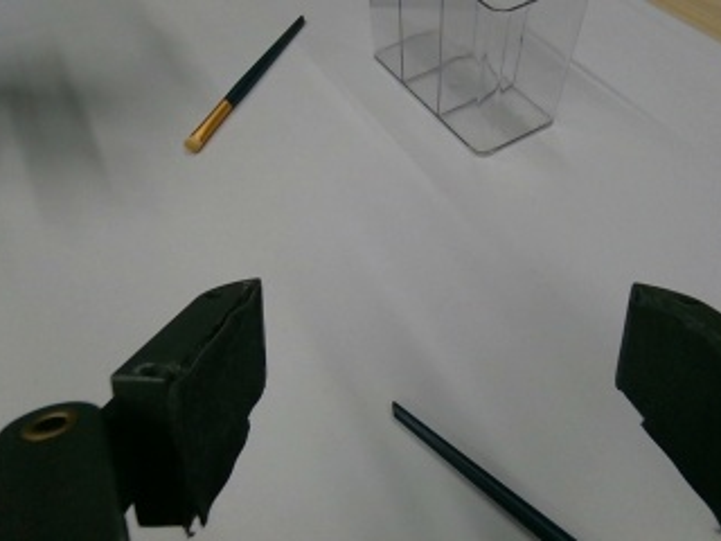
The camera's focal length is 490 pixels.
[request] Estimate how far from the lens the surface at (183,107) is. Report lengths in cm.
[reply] 32.9 centimetres
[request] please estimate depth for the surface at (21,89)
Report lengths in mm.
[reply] 357 millimetres
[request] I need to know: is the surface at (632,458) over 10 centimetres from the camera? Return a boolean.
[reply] true
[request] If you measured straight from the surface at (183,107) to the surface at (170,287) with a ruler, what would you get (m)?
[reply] 0.141 metres
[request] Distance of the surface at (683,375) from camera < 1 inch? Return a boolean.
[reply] false
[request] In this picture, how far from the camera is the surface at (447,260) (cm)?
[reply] 24.2 centimetres
